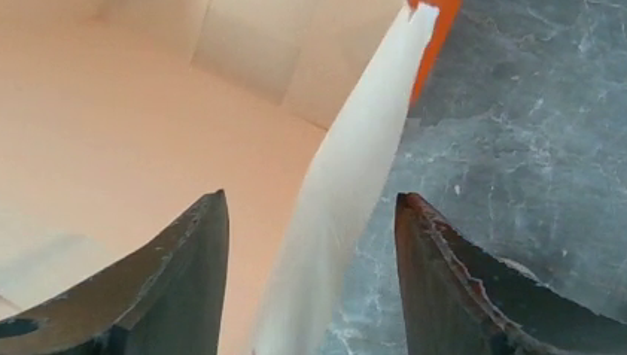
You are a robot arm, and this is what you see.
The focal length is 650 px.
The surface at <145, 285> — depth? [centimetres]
Estimated at 9.1 cm.
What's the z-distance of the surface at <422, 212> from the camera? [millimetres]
It's about 128 mm away.
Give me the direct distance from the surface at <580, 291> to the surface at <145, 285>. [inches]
Looks like 14.1 in.
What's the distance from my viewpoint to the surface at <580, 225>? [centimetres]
The camera is 38.0 cm from the surface at <580, 225>.
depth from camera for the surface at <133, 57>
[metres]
Around 0.383 m.
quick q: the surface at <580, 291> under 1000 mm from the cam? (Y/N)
Y
